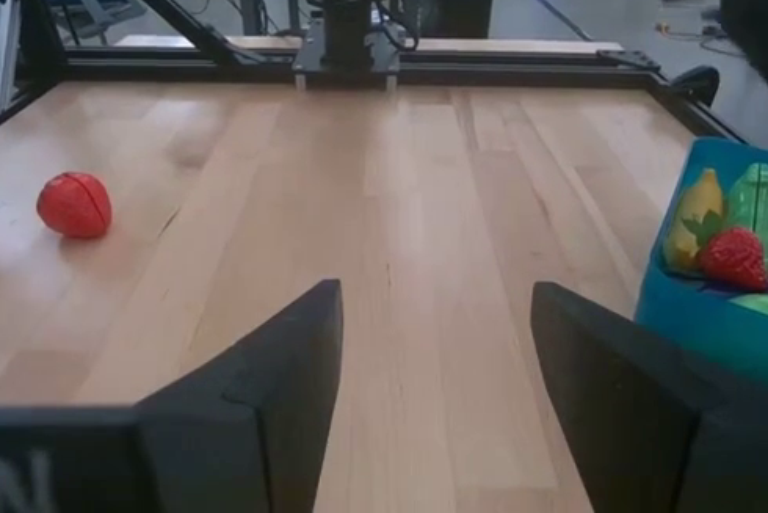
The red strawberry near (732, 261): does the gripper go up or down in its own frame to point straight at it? down
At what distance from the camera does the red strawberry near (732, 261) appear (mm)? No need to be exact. 282 mm
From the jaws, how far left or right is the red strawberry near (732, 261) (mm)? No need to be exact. right: 187 mm
